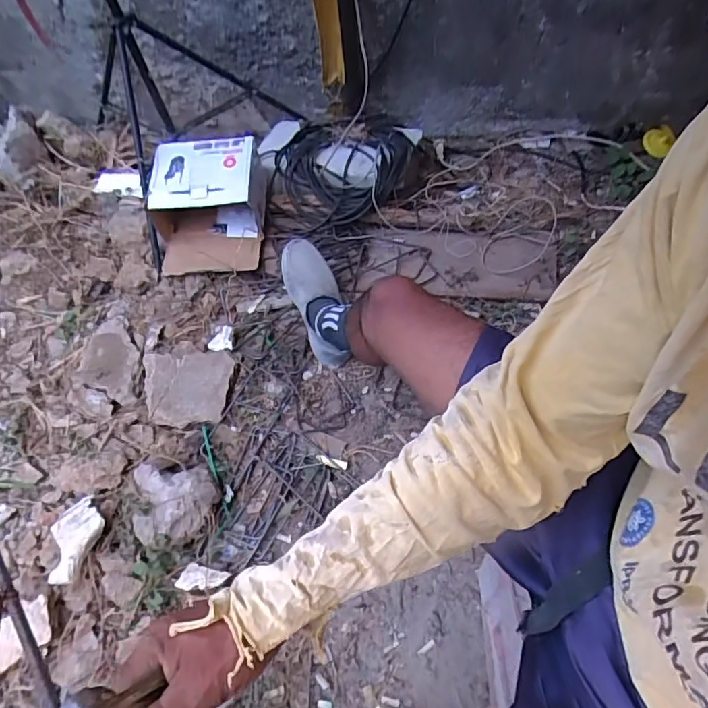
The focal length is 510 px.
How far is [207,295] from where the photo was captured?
1111 mm

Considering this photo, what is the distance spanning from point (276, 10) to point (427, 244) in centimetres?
69.6

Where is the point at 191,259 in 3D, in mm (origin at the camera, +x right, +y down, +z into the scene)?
(-358, -208, 1130)

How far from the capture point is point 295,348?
3.493 ft

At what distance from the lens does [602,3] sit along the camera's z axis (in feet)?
3.978

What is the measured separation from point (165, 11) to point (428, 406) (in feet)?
3.804

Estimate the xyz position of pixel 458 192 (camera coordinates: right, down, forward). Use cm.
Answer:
(26.0, -40.1, 127.2)

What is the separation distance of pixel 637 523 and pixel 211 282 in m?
0.946

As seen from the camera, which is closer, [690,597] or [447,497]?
[690,597]

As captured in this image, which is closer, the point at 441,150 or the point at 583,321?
the point at 583,321

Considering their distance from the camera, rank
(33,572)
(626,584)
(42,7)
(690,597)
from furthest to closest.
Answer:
(42,7) > (33,572) > (626,584) > (690,597)

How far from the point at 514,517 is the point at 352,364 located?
66.8 centimetres

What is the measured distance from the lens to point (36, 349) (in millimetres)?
1038

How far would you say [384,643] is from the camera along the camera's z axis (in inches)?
30.29

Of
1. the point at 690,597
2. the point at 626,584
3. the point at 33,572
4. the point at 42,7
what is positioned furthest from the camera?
the point at 42,7

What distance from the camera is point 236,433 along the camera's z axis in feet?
3.173

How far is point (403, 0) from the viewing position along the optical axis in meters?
1.253

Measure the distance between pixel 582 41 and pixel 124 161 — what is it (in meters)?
1.190

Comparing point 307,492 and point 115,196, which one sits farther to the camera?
point 115,196

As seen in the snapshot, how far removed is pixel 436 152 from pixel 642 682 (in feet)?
4.276

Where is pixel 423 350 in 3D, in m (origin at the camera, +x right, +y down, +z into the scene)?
(0.076, -0.003, 0.567)

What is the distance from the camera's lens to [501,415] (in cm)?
36.0

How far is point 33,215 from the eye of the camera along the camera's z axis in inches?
45.91
